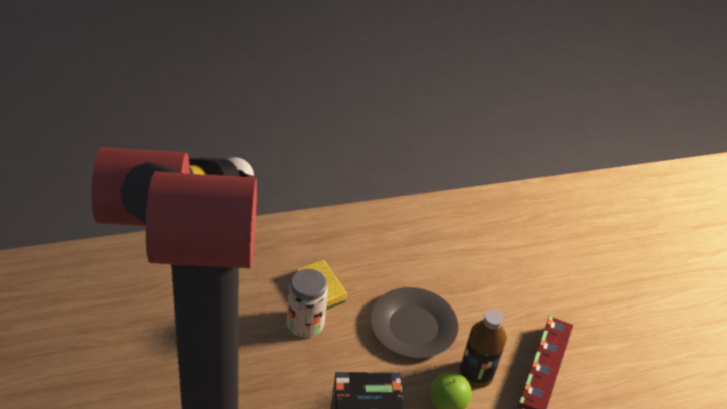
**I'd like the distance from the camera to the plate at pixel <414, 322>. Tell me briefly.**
About 1.57 m from the camera.

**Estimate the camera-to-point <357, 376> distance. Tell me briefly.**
1.28 m or so.

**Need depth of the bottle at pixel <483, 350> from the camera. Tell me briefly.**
It's 1.42 m away.

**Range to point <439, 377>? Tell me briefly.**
Maybe 1.43 m.

